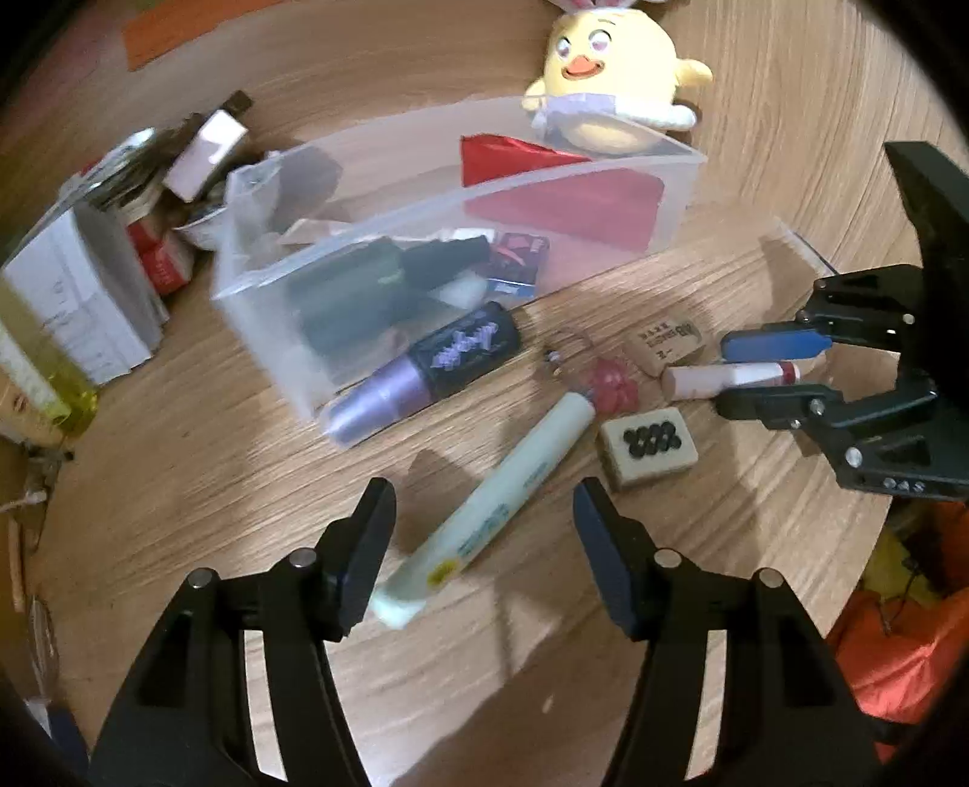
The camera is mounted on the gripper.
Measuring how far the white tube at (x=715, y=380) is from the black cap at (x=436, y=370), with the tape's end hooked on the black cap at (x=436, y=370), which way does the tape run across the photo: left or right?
right

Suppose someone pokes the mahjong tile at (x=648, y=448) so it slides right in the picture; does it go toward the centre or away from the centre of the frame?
away from the centre

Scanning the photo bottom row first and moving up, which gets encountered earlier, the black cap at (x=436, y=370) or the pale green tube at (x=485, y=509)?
the pale green tube

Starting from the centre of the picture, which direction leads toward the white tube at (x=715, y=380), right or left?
right

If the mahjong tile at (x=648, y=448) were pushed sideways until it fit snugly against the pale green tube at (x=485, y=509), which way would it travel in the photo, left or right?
left

